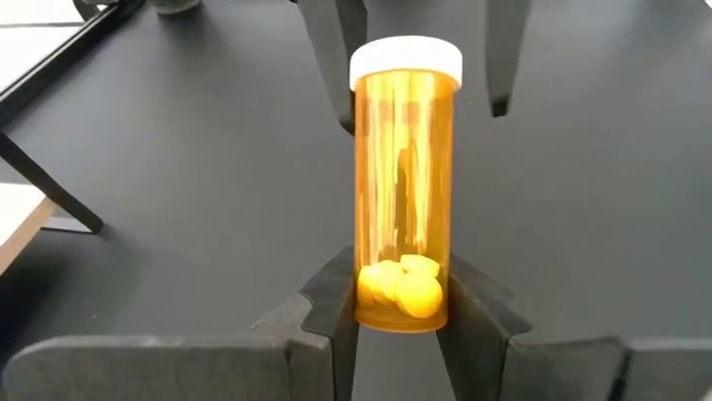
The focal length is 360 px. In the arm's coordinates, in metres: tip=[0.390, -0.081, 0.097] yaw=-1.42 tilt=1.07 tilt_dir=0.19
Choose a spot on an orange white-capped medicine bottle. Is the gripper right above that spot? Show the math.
Orange white-capped medicine bottle: pixel (406, 67)
Where the gripper would land: (392, 267)
Offset right in the picture ≈ 0.005 m
Offset up in the picture ≈ 0.017 m
Picture right, in the arm's axes = (cos(yaw), sin(yaw)) = (cos(-1.42), sin(-1.42)) = (0.150, -0.989)
Picture up, in the arm's axes = (-sin(yaw), cos(yaw)) = (0.989, 0.150)
Move = offset right × picture right + offset up × picture up = 0.005 × (0.150, -0.989) + 0.017 × (0.989, 0.150) = (0.018, -0.002) m
Goal = tip + move = (0.390, -0.081) + (0.018, -0.002) = (0.408, -0.083) m
Length of the move = √(0.018² + (-0.002)²) = 0.018 m
Lined up (within 0.02 m)? 0.018 < 0.02, so yes
